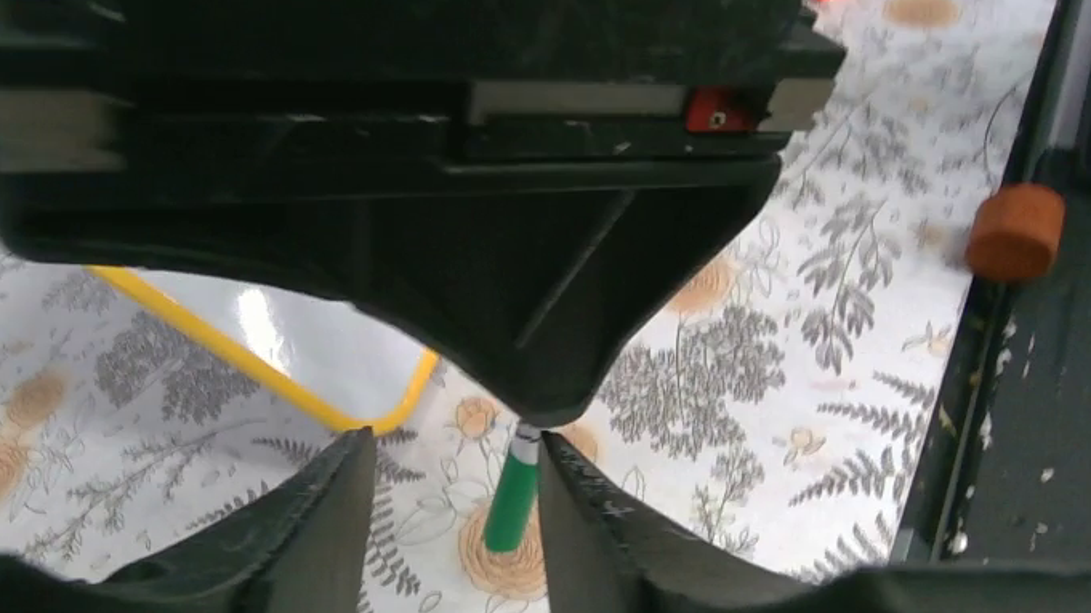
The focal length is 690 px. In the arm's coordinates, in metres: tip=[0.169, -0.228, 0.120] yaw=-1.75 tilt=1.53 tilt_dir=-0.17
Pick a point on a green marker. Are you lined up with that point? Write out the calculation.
Green marker: pixel (516, 488)
Where the gripper would land, going straight down: (451, 447)
Error right in the image ~ 0.011 m
Error up in the image ~ 0.011 m (measured in the arm's xy plane; from this camera angle, the point appears below the landing spot)
Image right, in the arm's axes = (cos(yaw), sin(yaw)) = (cos(-1.75), sin(-1.75)) = (-0.178, -0.984)
Image up, in the arm's axes = (-sin(yaw), cos(yaw)) = (0.984, -0.178)
Move = error right * image right + error up * image up = 0.011 * (-0.178, -0.984) + 0.011 * (0.984, -0.178) = (0.009, -0.013) m
Goal = tip + move = (0.169, -0.228) + (0.009, -0.013) = (0.178, -0.241) m
Distance to move = sqrt(0.009**2 + (-0.013)**2) = 0.016 m
Lined up (within 0.02 m)? 0.016 < 0.02, so yes
